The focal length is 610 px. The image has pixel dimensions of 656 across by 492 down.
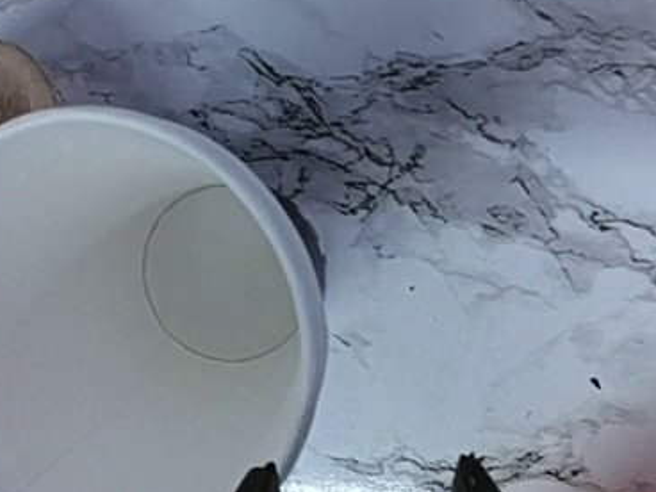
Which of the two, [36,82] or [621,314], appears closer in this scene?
[36,82]

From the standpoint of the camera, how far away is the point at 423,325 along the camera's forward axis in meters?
0.225

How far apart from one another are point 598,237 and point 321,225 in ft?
0.340

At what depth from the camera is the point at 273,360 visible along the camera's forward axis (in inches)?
8.31

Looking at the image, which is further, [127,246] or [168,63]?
[168,63]

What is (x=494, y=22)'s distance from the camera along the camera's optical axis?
212 mm

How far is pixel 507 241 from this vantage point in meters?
0.219

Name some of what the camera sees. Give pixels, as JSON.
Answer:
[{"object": "white cup", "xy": [106, 312]}]

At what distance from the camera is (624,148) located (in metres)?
0.211

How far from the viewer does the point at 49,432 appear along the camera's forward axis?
12.9cm

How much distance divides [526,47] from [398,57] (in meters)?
0.049

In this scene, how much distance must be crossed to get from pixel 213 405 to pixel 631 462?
0.552ft

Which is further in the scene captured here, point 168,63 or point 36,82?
point 168,63

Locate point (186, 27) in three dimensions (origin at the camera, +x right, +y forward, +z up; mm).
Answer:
(-56, 225, 84)

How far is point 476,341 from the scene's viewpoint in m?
0.224

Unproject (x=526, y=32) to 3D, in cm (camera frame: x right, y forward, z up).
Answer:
(7.4, 21.1, 7.9)

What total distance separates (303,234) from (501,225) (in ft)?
0.239

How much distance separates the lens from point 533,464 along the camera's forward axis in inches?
8.89
